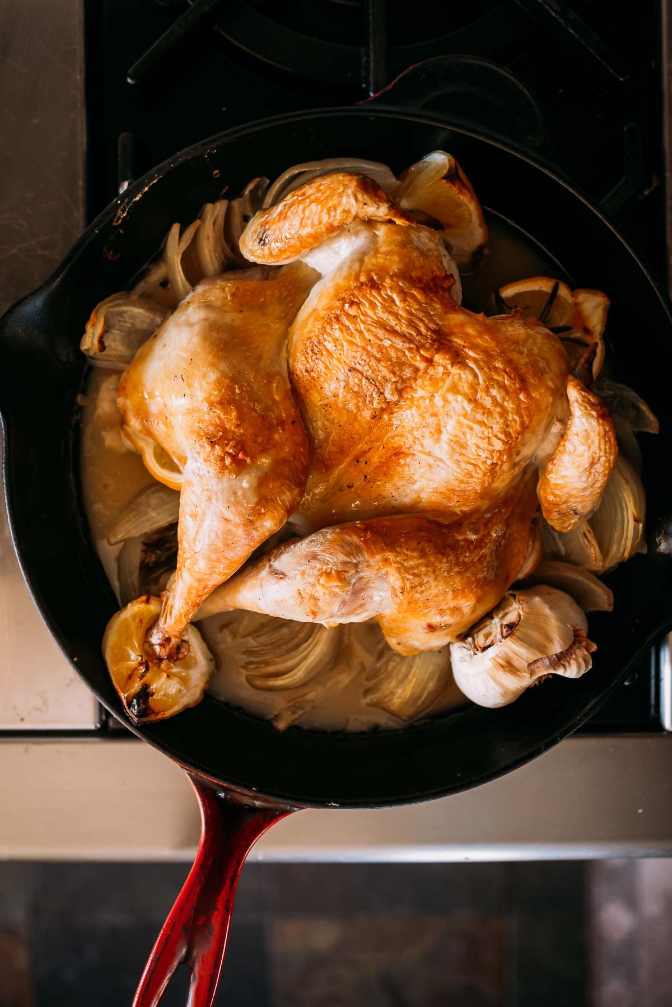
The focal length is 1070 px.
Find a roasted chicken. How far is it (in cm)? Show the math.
Position in the image: (360, 426)
Edge pixels: (170, 317), (573, 527)
Size in the image = √((573 - 170)² + (527 - 317)²) = 454 px
Real size ≈ 19.1 cm
Depth = focal length · real size / size in the image = 1070 · 19.1 / 454 = 45.0 cm
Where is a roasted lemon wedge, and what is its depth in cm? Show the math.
Position in the image: (150, 672)
Edge pixels: (116, 613), (185, 708)
Size in the image = √((185 - 116)² + (708 - 613)²) = 117 px
Real size ≈ 5.3 cm
Depth = focal length · real size / size in the image = 1070 · 5.3 / 117 = 48.5 cm
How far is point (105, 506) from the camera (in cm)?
50.4
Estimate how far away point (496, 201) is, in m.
0.51
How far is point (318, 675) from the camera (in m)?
0.52
